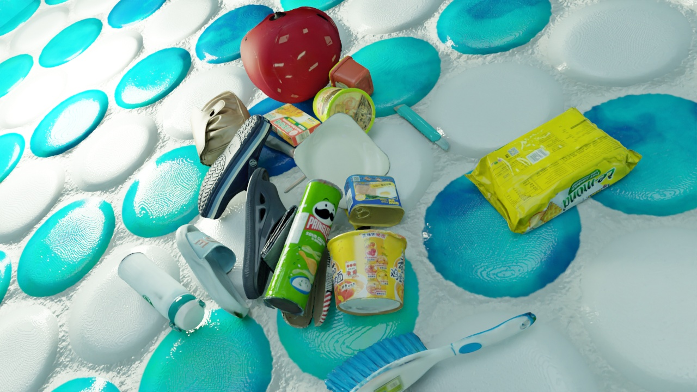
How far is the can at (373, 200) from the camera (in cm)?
93.3
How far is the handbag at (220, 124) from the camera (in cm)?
119.1
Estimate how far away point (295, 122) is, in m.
1.129
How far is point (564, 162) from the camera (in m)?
0.833
